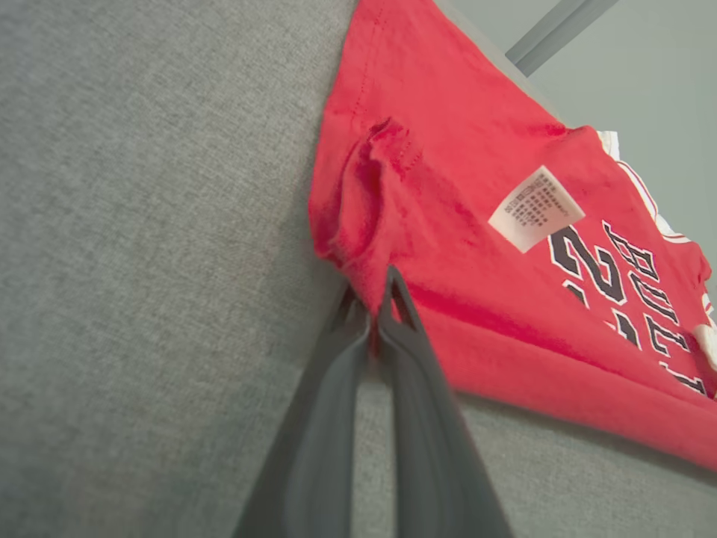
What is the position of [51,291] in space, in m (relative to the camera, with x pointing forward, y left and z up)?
(0.083, 0.070, -0.005)

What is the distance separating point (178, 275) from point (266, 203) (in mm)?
35

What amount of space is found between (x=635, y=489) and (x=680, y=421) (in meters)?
0.041

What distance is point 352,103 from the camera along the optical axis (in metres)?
0.153

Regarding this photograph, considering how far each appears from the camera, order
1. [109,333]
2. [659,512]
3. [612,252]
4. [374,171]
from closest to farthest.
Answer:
1. [109,333]
2. [374,171]
3. [659,512]
4. [612,252]

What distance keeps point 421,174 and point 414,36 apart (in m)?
0.098

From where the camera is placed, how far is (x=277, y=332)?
108mm

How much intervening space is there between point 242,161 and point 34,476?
0.094 m

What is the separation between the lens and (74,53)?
3.92 inches

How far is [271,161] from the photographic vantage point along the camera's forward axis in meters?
0.124

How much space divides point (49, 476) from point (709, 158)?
0.985m

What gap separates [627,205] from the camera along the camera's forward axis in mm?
279

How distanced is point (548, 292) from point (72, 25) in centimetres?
20.4

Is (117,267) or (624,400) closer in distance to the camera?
(117,267)

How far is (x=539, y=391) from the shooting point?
143 mm

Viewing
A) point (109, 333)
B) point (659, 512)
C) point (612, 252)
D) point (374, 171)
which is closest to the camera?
point (109, 333)

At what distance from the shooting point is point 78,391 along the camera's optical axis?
0.265 ft

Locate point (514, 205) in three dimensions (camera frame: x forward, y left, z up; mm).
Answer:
(168, -72, 29)

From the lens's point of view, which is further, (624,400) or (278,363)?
(624,400)

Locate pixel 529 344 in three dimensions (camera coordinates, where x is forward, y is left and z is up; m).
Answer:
(0.145, -0.068, -0.030)

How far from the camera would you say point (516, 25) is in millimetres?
597

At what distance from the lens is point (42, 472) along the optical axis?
74 mm

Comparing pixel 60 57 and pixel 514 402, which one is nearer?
pixel 60 57
